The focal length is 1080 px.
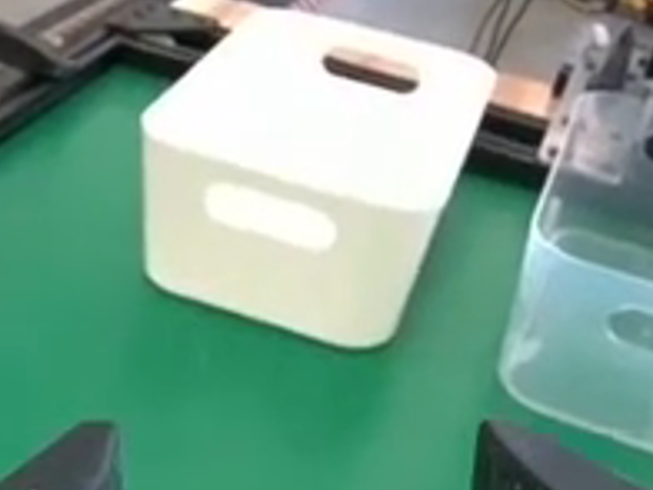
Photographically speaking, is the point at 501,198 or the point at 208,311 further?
the point at 501,198

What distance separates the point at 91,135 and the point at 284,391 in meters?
0.24

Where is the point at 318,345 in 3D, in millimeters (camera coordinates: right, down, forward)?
(-5, 46, 500)

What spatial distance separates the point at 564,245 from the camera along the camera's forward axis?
2.031ft

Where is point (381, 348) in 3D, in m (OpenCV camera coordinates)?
(0.024, 0.048, 0.507)

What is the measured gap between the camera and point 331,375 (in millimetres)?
482

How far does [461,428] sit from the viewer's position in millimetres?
470

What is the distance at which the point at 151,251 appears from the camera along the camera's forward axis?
499 millimetres

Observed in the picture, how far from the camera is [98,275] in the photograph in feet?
1.68

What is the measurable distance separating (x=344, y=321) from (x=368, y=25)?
292.8 centimetres

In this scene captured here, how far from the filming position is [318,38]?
2.065ft

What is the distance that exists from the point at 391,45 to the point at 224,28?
0.18m

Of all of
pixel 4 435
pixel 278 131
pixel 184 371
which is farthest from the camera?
pixel 278 131

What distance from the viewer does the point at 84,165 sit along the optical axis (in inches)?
23.61

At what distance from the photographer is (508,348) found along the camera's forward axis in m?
0.49

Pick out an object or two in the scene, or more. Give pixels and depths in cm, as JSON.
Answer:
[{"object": "opaque white plastic bin", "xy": [311, 178], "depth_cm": 45.9}]

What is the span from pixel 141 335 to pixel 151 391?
40 millimetres

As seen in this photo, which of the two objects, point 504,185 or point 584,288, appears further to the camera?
point 504,185
